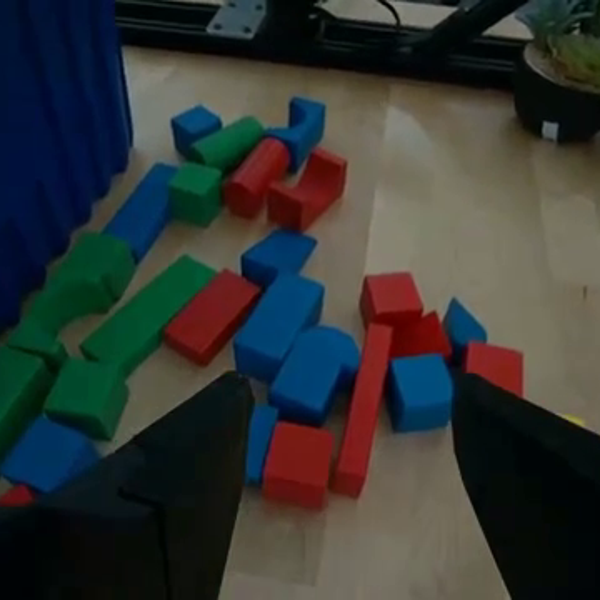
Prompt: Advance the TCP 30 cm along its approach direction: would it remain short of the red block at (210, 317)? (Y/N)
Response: N

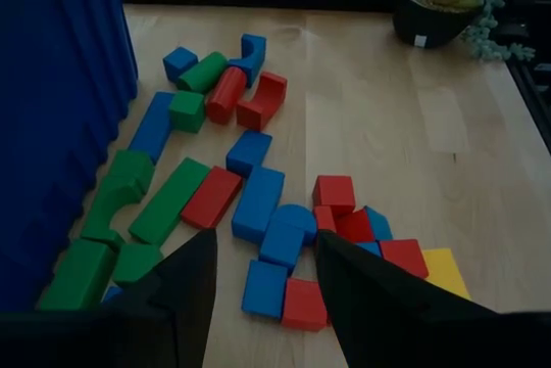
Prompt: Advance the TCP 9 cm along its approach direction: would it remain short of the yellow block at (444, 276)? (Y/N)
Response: Y

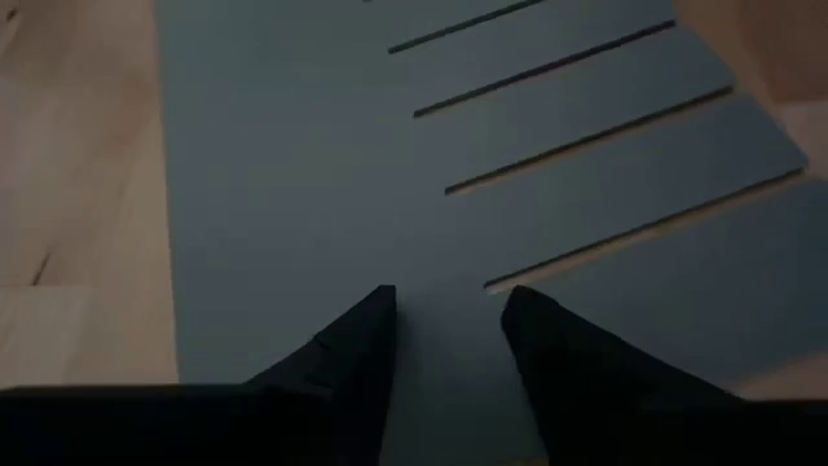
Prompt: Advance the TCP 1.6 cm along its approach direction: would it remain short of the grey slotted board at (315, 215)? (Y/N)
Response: Y

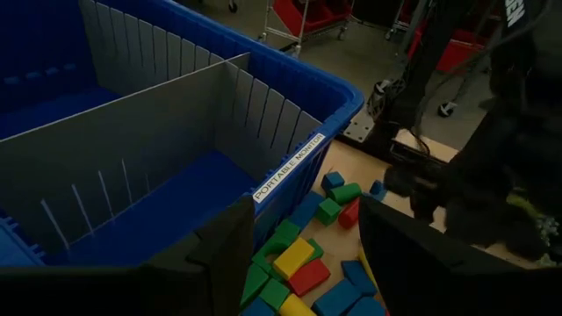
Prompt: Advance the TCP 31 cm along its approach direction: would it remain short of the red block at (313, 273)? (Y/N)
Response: N

